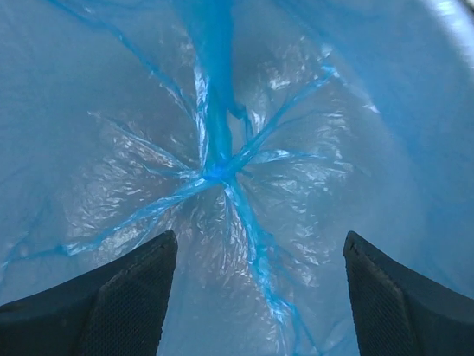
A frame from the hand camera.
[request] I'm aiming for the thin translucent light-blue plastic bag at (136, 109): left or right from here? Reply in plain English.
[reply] The thin translucent light-blue plastic bag at (136, 109) is positioned to the gripper's left.
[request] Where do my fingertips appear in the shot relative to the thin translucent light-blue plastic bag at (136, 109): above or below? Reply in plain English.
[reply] The fingertips appear below the thin translucent light-blue plastic bag at (136, 109) in the shot.
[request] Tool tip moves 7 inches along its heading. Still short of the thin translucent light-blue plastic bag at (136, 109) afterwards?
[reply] no
